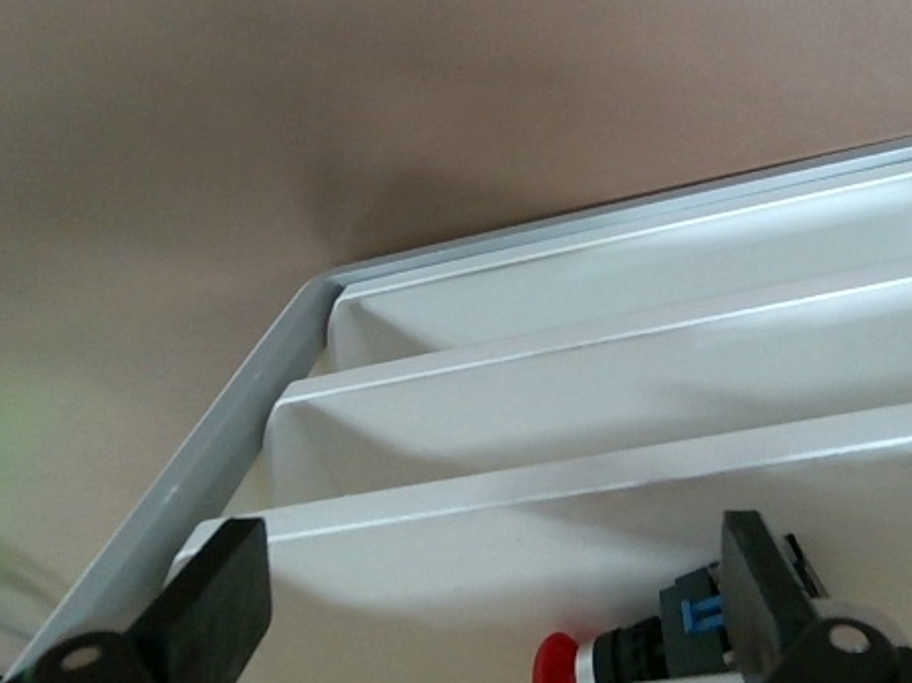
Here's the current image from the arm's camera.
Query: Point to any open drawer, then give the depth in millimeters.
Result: x=502, y=603, 206 millimeters
